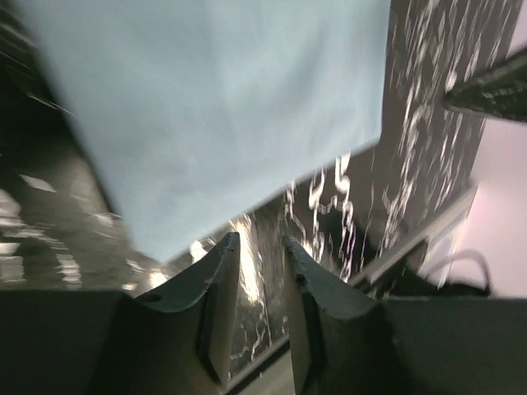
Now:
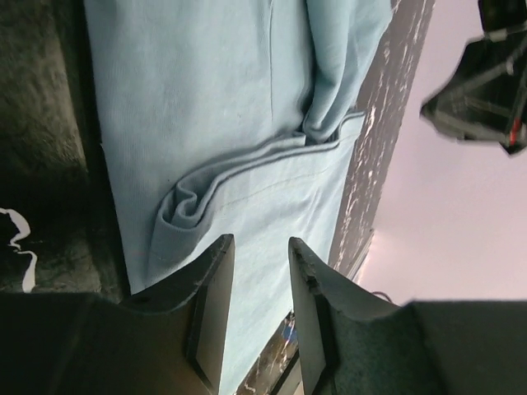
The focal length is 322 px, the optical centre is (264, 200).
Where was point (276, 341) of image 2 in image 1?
hidden
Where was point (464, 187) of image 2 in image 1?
out of view
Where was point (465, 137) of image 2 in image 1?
out of view
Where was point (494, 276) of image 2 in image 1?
out of view
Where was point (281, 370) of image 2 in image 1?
hidden
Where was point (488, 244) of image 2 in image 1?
out of view
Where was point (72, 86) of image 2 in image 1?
out of view
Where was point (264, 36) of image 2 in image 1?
out of view
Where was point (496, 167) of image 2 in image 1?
out of view
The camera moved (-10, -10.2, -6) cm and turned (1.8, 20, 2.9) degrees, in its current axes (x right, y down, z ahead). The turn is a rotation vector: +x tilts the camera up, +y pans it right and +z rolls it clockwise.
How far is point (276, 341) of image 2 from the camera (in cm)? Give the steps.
Same point in image 1: hidden, so can't triangulate
Depth ≈ 39.3 cm
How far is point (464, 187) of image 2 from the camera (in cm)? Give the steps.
Same point in image 1: out of view, so can't triangulate
Depth ≈ 68.9 cm
